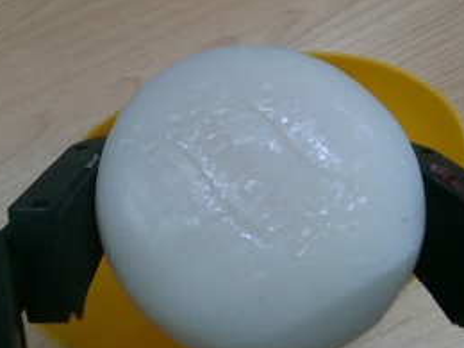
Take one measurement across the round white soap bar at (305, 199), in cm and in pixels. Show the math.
Actual size ≈ 6.2 cm
Opposite edges: (97, 199), (422, 199)
Size in pixels = 422 - 97 = 325 px
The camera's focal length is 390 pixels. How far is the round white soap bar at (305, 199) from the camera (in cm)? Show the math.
Depth = focal length · actual size / size in pixels = 390 · 6.2 / 325 = 7.4 cm
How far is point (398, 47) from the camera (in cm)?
18.5
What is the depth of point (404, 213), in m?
0.070
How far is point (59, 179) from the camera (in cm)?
7.4
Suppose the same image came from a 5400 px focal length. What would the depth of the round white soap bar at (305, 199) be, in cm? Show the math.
Depth = focal length · actual size / size in pixels = 5400 · 6.2 / 325 = 103.0 cm
